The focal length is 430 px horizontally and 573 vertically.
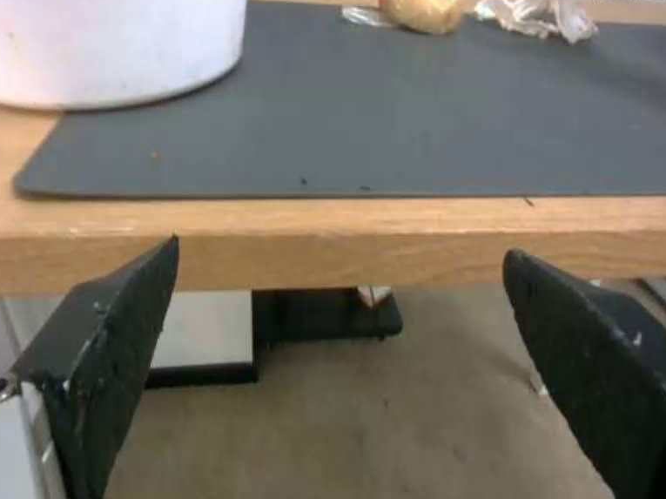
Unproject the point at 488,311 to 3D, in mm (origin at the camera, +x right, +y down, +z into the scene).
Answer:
(493, 147, 1374)

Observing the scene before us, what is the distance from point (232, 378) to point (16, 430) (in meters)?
1.024

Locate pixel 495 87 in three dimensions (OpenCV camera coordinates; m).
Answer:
(0.118, -0.089, 0.318)

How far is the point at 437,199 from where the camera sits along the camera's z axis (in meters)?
0.192

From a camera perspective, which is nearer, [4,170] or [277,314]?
[4,170]

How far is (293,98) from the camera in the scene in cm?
26.2

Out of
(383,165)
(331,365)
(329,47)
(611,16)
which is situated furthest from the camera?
(331,365)

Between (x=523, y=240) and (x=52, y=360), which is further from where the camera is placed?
(x=523, y=240)

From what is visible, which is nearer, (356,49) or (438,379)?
(356,49)

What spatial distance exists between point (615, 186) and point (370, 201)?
0.418 feet

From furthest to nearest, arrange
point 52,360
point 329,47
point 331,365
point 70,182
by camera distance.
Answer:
1. point 331,365
2. point 329,47
3. point 70,182
4. point 52,360

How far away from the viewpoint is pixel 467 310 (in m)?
1.360

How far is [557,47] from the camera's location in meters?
0.437

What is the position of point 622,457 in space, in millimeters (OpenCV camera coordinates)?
(55, 30, 83)

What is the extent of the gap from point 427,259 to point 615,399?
0.097 m

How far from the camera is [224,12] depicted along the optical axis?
0.831 feet

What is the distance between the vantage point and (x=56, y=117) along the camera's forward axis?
0.214 metres

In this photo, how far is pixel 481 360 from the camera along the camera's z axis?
1212mm

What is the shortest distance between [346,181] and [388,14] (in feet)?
0.970

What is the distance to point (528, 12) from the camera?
50.1cm

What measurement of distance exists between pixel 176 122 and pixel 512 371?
1.173 meters

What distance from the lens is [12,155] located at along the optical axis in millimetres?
182

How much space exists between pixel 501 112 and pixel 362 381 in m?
0.879
